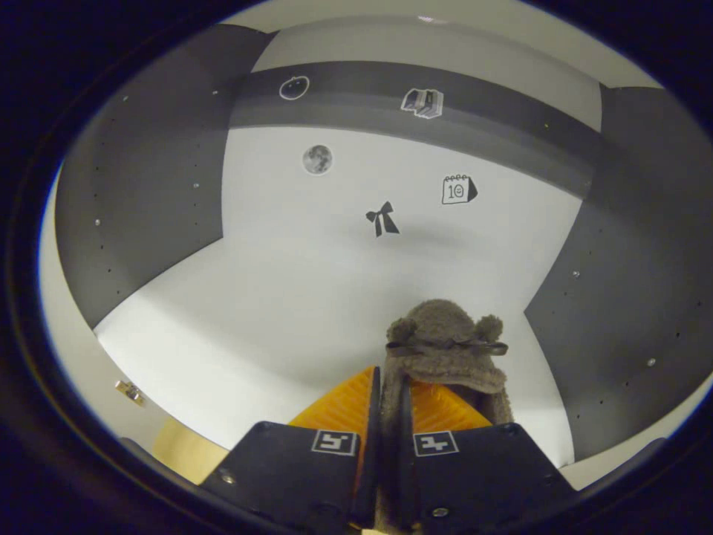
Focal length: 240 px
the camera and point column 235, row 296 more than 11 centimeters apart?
yes
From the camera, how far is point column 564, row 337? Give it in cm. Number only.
17
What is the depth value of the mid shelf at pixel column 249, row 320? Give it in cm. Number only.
22
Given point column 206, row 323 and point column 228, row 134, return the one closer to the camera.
point column 206, row 323
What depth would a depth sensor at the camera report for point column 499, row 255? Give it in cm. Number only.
25
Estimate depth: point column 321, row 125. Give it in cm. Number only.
23
